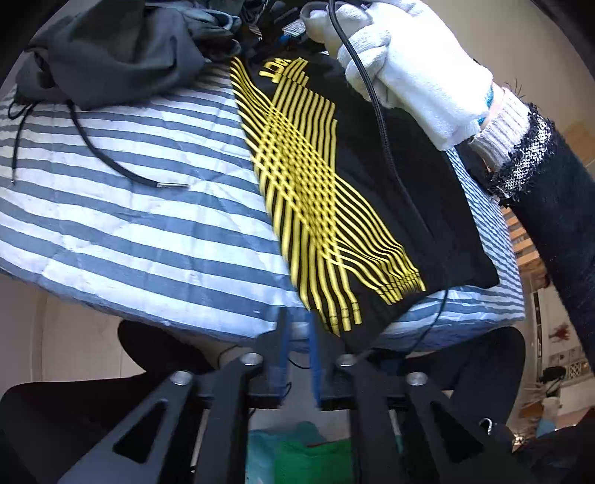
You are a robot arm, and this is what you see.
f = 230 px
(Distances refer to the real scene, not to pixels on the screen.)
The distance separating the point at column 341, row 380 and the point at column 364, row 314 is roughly 8.1 cm.
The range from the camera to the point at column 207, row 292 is 11.7 cm.
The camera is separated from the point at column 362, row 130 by 22.8 cm.
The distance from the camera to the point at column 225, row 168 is 15.0 cm.
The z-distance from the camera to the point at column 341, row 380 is 7.1 cm.
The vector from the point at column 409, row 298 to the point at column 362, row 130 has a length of 18.8 cm.
